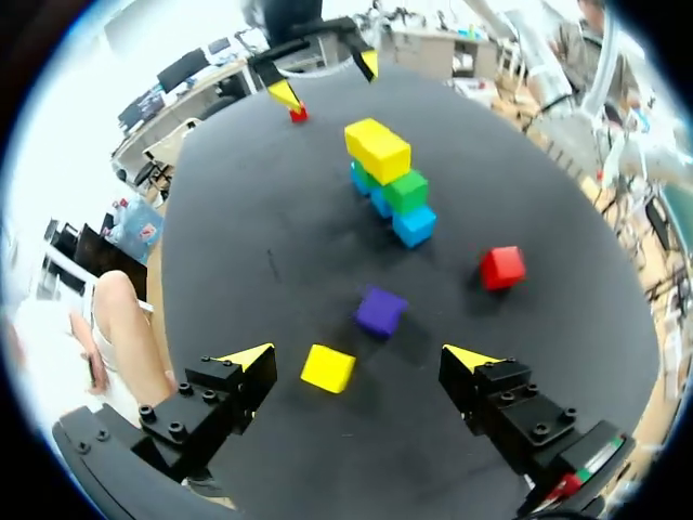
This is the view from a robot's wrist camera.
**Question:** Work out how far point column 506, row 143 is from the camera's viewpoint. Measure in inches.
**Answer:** 11.4 in

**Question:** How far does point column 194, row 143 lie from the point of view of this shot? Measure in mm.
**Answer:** 428 mm

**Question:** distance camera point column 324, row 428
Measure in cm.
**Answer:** 16.3 cm

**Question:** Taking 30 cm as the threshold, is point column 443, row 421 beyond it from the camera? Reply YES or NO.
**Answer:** NO

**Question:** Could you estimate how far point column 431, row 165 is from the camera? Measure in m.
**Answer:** 0.274 m

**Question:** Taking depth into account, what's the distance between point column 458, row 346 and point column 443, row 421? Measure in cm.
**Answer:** 7.1 cm

